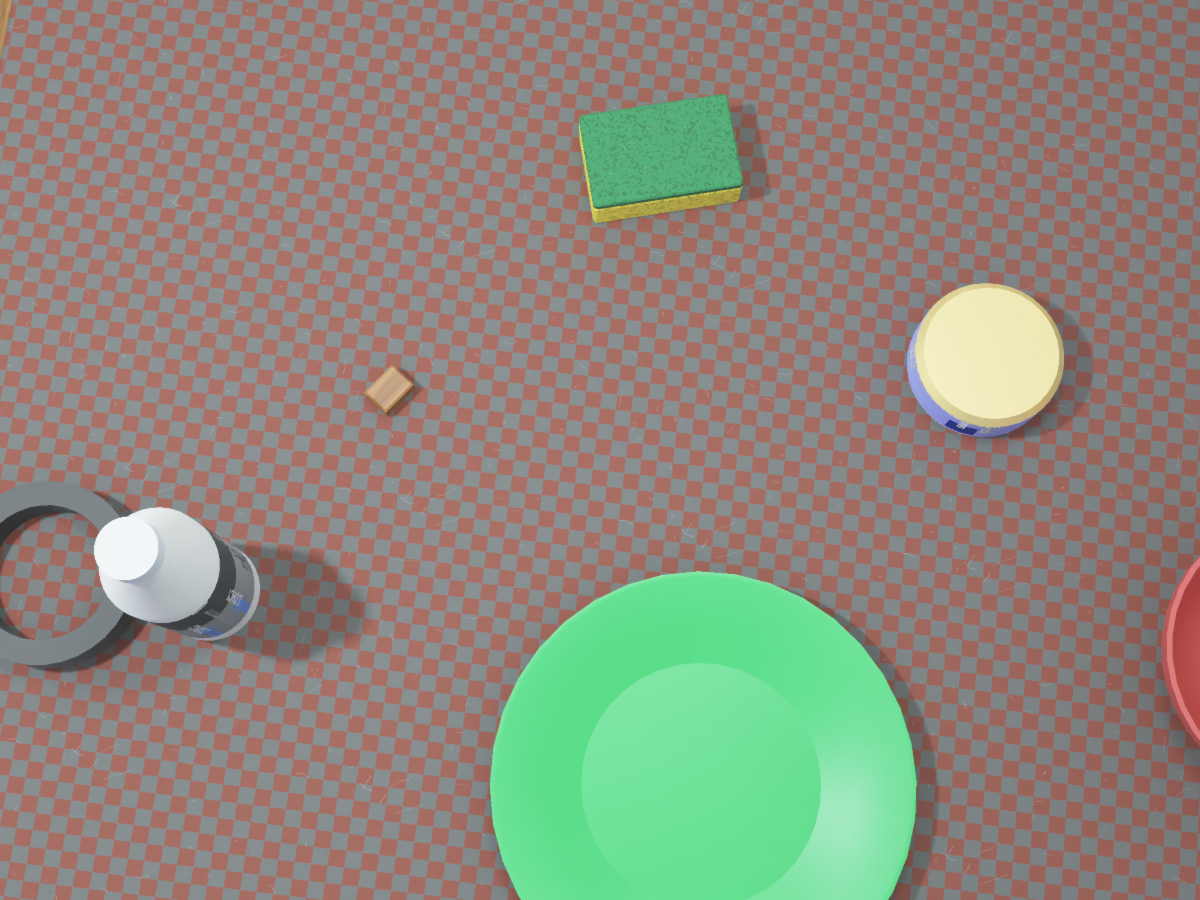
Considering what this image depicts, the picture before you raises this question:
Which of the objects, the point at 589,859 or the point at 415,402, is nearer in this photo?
the point at 589,859

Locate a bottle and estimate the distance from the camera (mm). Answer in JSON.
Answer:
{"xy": [176, 574], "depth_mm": 796}

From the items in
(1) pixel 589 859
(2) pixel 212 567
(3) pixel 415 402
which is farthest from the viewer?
(3) pixel 415 402

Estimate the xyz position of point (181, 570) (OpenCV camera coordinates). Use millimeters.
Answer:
(-204, 59, 799)

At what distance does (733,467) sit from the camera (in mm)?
952

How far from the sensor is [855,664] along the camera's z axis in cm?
90.9

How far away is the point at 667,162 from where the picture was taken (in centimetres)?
95.7

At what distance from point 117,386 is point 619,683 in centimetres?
34.2

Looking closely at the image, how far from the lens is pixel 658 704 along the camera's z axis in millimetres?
920

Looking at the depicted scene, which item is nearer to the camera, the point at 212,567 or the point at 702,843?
the point at 212,567

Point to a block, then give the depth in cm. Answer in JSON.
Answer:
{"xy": [390, 390], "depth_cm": 94.9}

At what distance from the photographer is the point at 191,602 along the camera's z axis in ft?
2.67

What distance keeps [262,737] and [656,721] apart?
222mm

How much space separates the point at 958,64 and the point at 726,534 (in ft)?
1.07

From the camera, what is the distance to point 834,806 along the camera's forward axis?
907mm

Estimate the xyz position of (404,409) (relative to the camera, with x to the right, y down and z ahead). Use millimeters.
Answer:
(-115, -24, 958)

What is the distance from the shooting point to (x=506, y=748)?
35.39 inches

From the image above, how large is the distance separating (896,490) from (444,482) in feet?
0.86

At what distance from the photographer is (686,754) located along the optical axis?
0.92m
